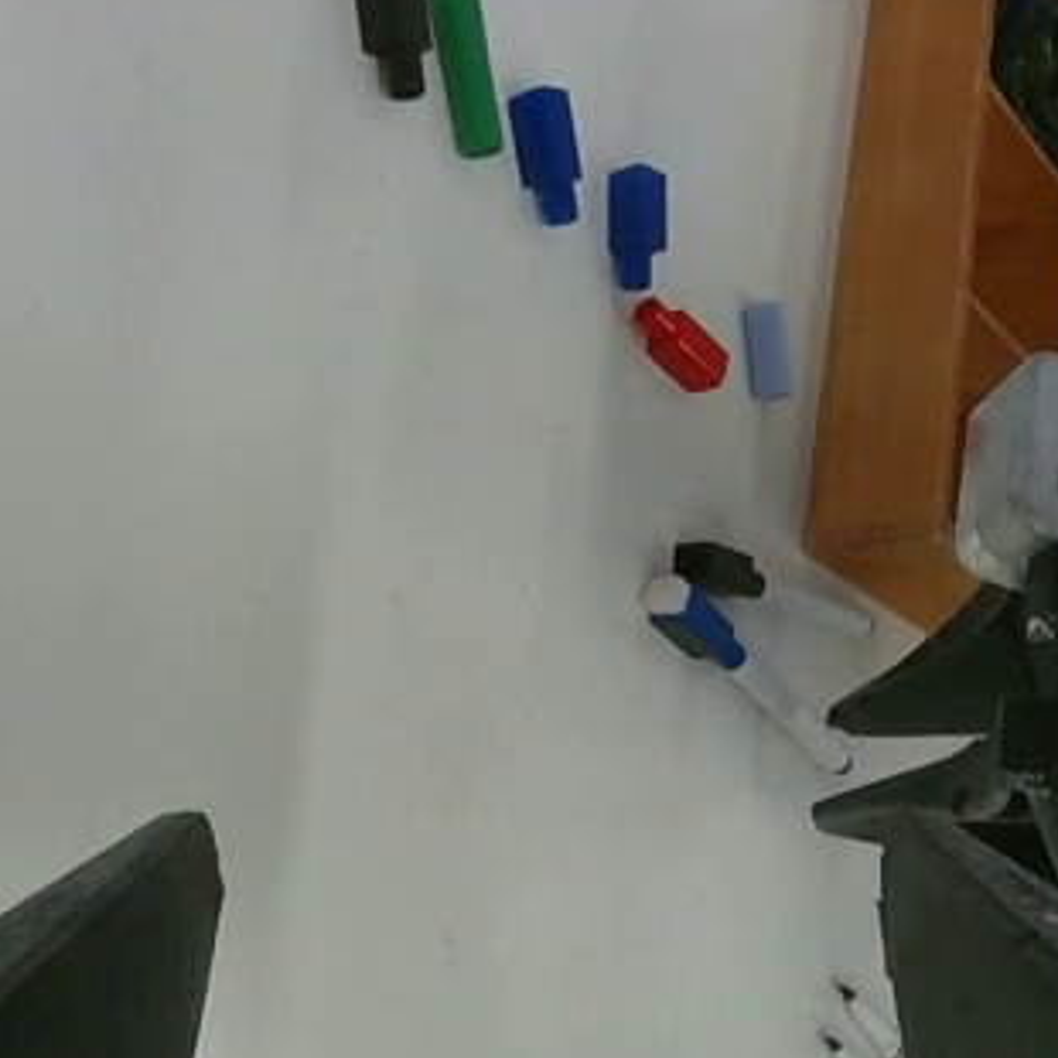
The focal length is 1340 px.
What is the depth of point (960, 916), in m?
0.116
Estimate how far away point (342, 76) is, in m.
0.305
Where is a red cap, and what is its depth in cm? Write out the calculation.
Location: (691, 356)
Opposite edges: (639, 305), (719, 385)
Size in the image = √((719 − 639)² + (385 − 305)²) = 113 px
Physical size ≈ 3.4 cm
Depth = focal length × physical size ÷ size in the image = 1340 × 3.4 ÷ 113 = 40.3 cm
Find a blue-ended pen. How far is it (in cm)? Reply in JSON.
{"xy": [697, 629], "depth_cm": 37.7}
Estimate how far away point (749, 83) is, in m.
0.433
